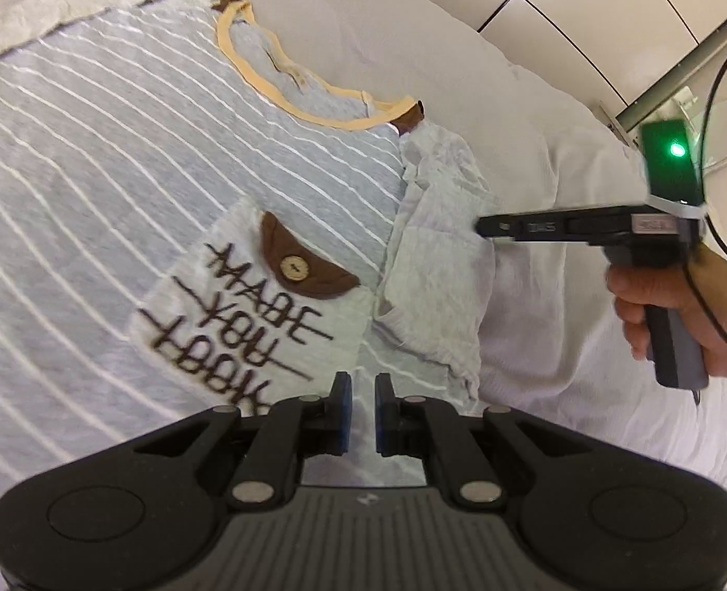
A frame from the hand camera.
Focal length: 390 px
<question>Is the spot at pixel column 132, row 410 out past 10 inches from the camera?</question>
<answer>no</answer>
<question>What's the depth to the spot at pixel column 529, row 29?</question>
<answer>57.9 inches</answer>
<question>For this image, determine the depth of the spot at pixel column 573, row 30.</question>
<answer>55.0 inches</answer>
